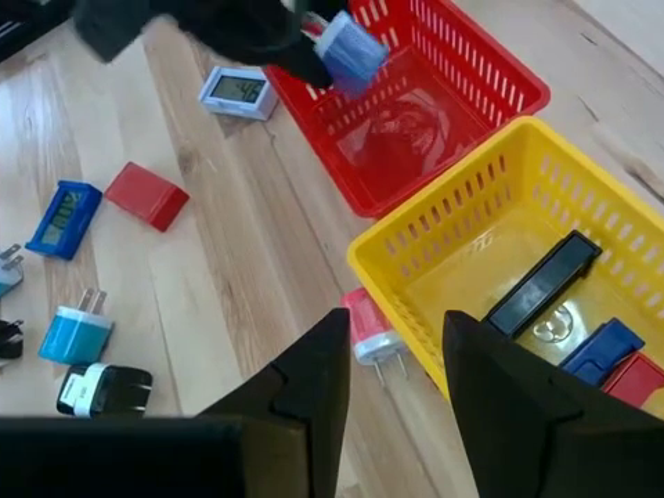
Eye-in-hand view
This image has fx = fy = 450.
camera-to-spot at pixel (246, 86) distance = 14.0 inches
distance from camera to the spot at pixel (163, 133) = 15.2 inches
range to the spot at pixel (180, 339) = 11.8 inches
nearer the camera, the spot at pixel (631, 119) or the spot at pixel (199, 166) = The spot at pixel (631, 119)
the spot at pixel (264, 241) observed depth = 12.2 inches
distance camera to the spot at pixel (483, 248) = 9.9 inches
